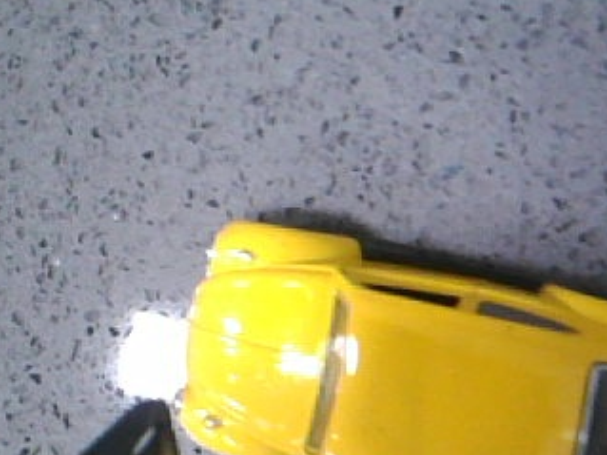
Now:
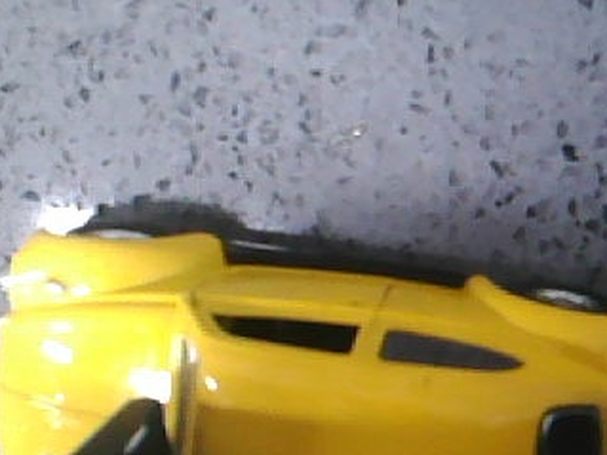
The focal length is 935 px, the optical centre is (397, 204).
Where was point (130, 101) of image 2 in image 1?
[292, 139]
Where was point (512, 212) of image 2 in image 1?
[568, 237]
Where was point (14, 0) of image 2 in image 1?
[217, 64]
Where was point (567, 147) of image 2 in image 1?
out of view
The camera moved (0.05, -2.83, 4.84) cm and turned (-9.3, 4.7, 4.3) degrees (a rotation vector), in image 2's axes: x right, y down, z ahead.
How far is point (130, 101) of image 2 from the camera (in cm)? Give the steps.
Same point in image 1: (292, 139)
Lens distortion: small
With the camera's turn undone = (292, 139) rotated by (9.3, -4.7, -4.3) degrees = (199, -7)
Disparity in y = -7 − 101 = -108 px
Pixels from centre = -7 − 204 = -211 px
Depth = (focal length × move down − pixels from centre × move ahead) ÷ disparity = (935 × (-2.83) − (-211) × 4.84) ÷ (-108) = (-2646.05 − (-1021.24)) ÷ (-108) = -1624.81 ÷ (-108) = 15.0 cm
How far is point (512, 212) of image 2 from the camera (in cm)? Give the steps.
Same point in image 1: (568, 237)
Lens distortion: small
With the camera's turn undone = (568, 237) rotated by (9.3, -4.7, -4.3) degrees = (487, 75)
Disparity in y = 75 − 212 = -137 px
Pixels from centre = 75 − 204 = -129 px
Depth = (focal length × move down − pixels from centre × move ahead) ÷ disparity = (935 × (-2.83) − (-129) × 4.84) ÷ (-137) = (-2646.05 − (-624.36)) ÷ (-137) = -2021.69 ÷ (-137) = 14.8 cm
